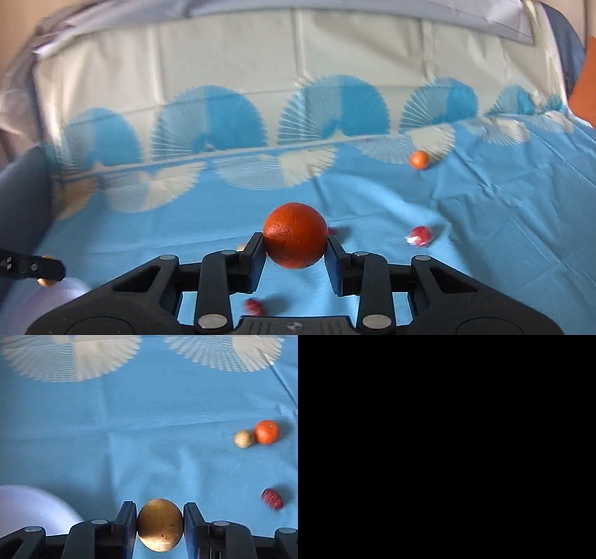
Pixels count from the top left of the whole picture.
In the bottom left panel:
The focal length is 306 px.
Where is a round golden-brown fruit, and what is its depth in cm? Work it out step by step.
Location: (159, 526)
Endpoints: (160, 498), (160, 552)
Size in the image = 552 − 498 = 54 px
Physical size ≈ 2.5 cm
Depth = focal length × physical size / size in the image = 306 × 2.5 / 54 = 14.2 cm
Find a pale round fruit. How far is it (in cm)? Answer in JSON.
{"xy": [243, 439], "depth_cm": 40.6}
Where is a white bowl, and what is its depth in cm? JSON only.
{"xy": [2, 518], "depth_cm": 29.8}
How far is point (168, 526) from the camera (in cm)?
13.2
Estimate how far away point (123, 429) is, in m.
0.416
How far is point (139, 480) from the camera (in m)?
0.368
